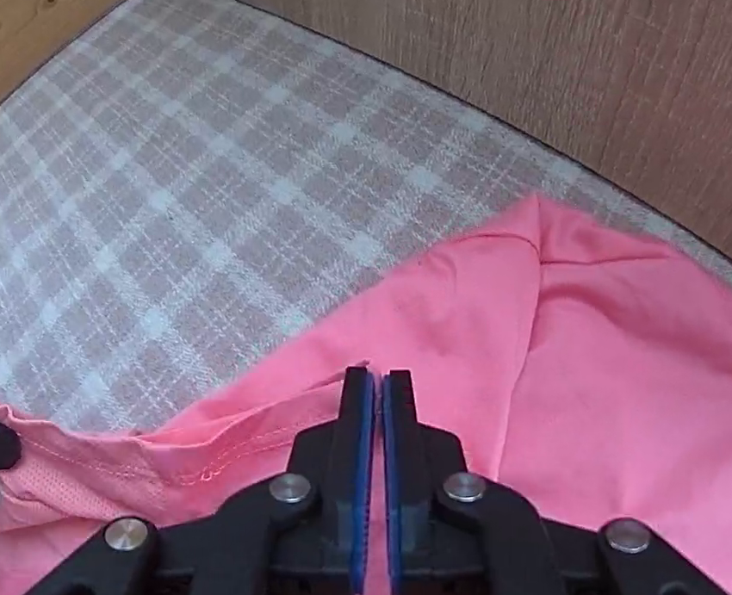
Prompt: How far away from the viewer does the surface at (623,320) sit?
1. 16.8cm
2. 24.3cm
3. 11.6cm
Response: 1.

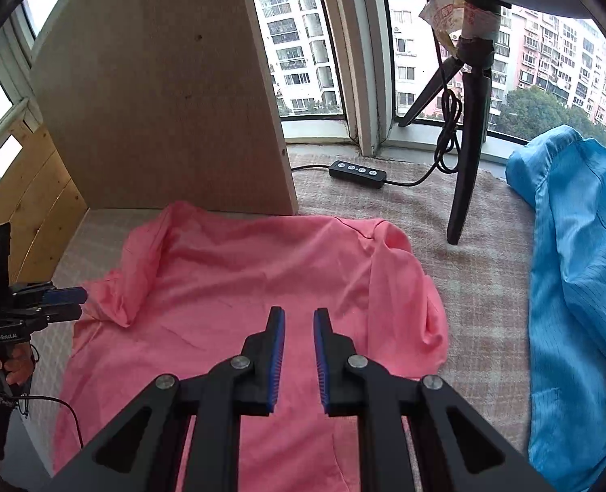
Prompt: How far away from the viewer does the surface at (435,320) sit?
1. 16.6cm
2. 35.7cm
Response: 1.

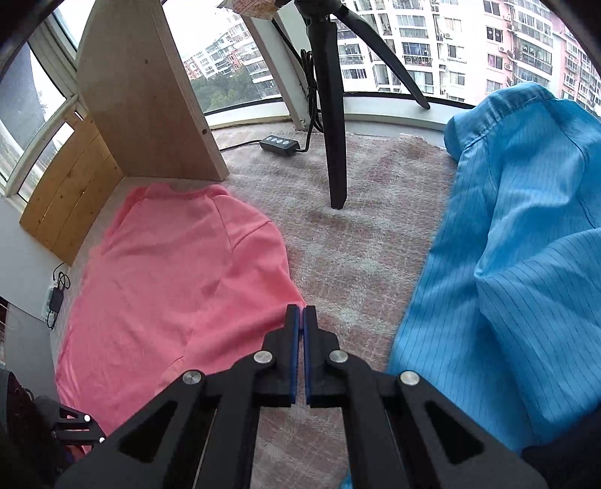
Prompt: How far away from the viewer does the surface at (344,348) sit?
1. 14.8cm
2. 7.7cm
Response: 1.

